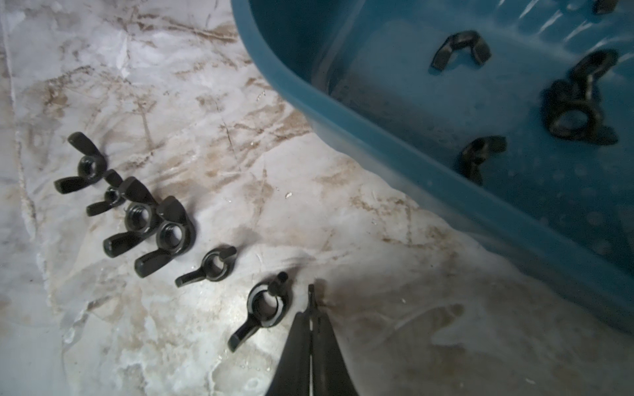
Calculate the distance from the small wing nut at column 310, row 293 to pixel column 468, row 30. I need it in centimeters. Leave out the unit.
14
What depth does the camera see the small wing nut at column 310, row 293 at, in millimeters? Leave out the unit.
111
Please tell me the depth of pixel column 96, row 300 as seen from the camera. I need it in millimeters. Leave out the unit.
131
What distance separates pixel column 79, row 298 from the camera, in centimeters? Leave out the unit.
13
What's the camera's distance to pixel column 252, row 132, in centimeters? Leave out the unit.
13
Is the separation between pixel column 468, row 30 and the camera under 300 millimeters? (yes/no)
Yes
